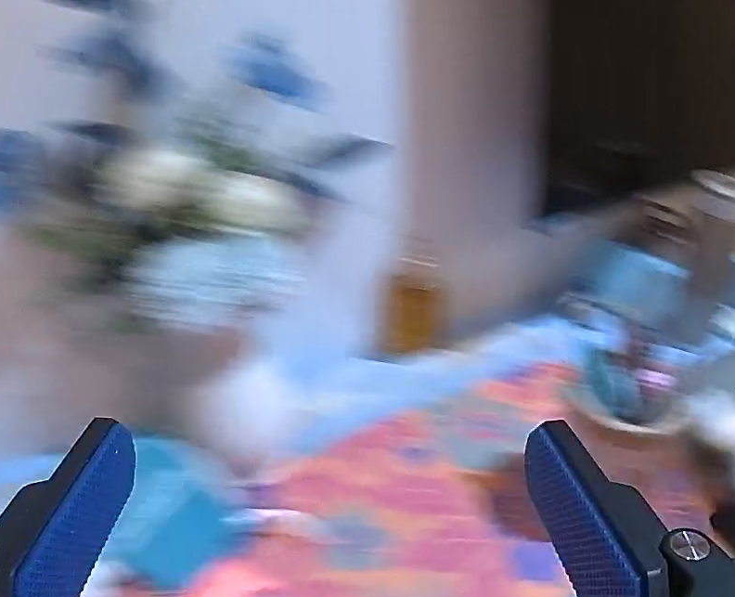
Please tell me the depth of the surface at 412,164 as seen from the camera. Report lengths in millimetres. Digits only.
547
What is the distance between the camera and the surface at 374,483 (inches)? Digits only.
18.5
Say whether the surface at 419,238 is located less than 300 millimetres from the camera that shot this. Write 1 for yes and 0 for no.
0
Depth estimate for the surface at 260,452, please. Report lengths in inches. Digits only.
17.4
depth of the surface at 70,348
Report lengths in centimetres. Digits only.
46.1
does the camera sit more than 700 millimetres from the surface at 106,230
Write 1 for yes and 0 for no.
0
